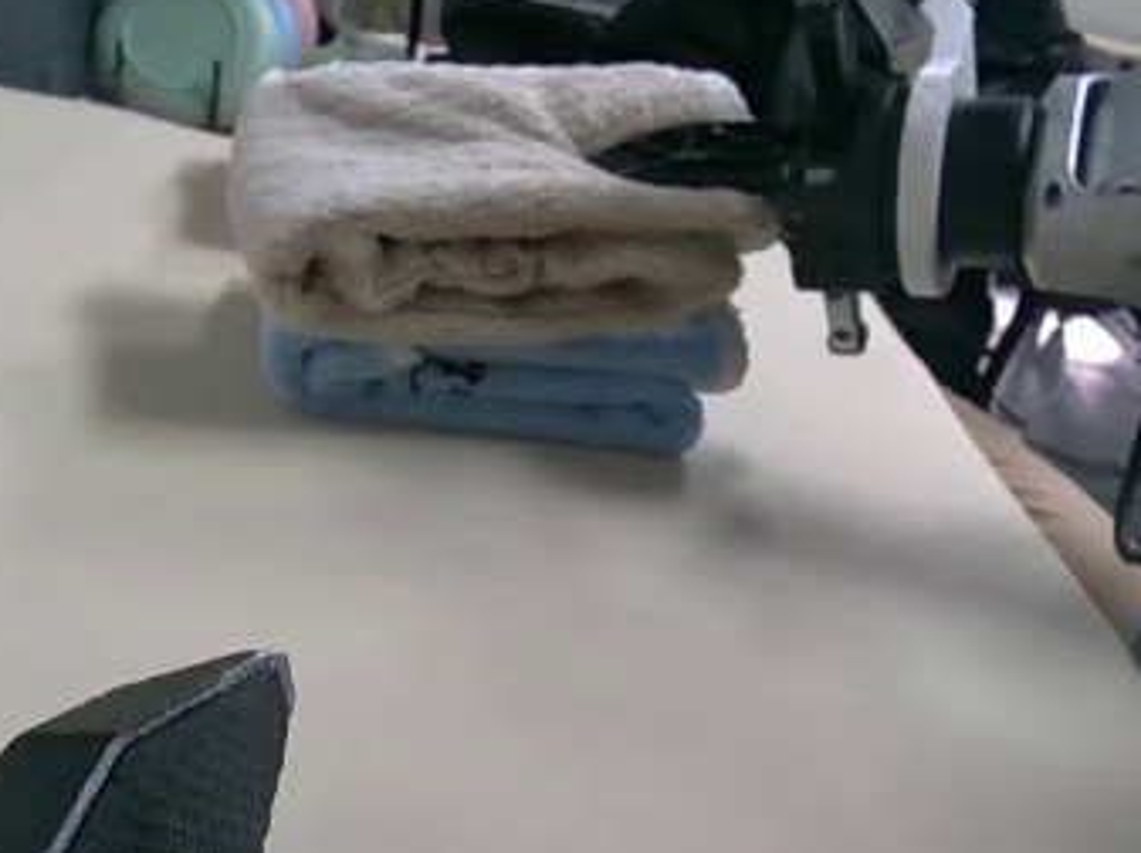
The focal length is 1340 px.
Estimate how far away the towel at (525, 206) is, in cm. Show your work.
Real size ≈ 15.4 cm
Endpoints: (231, 206), (760, 206)
Size in pixels = 760 - 231 = 529 px
Depth = focal length * real size / size in pixels = 1340 * 15.4 / 529 = 39.0 cm
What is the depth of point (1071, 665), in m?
0.35
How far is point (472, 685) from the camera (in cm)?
28.5
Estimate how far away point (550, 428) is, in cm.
42.6
